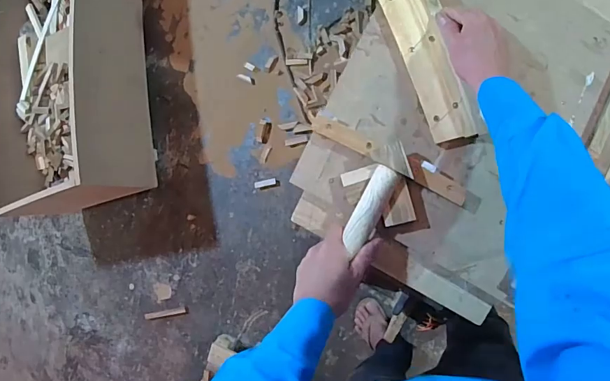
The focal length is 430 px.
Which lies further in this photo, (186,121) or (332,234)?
(186,121)

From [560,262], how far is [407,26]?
42.9 cm

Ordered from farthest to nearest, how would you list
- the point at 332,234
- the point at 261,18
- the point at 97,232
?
the point at 97,232 → the point at 261,18 → the point at 332,234

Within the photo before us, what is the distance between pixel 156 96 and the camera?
5.663 feet

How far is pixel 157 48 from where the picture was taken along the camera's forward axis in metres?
1.734

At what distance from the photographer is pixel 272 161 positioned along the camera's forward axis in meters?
1.562

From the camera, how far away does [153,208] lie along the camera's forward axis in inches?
66.87

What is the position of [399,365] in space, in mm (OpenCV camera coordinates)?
(291, 525, 1209)

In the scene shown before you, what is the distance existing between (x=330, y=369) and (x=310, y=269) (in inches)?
40.83

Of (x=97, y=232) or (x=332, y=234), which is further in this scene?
(x=97, y=232)

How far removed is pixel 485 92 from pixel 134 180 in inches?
54.67

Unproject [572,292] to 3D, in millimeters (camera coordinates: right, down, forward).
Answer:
(202, 70, 273)

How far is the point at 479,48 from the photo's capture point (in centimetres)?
50.2

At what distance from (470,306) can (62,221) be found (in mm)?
1872

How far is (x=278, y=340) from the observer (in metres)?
0.489

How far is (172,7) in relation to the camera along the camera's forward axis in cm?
174.5

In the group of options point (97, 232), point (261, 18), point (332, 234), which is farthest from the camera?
point (97, 232)

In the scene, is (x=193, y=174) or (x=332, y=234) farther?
(x=193, y=174)

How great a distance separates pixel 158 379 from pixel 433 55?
1.652m

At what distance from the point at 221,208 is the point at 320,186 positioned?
1016 millimetres

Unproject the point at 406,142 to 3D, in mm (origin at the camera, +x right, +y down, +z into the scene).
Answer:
(144, -71, 608)

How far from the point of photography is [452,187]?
0.571 m

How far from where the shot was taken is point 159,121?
170.4cm
